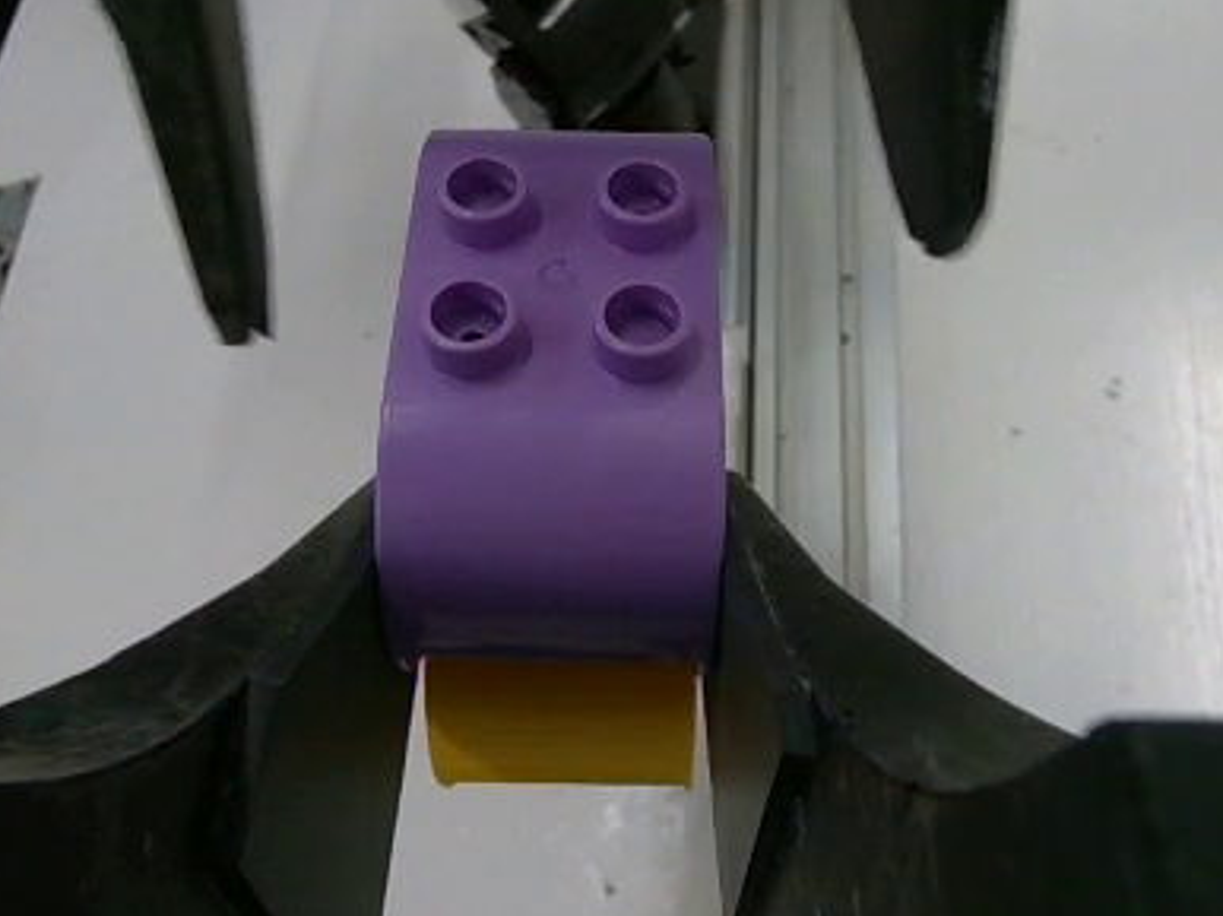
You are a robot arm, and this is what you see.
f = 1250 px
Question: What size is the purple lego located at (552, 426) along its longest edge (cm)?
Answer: 5.3 centimeters

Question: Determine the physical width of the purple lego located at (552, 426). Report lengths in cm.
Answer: 3.1 centimeters

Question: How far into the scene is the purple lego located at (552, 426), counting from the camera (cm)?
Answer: 11.2 centimeters

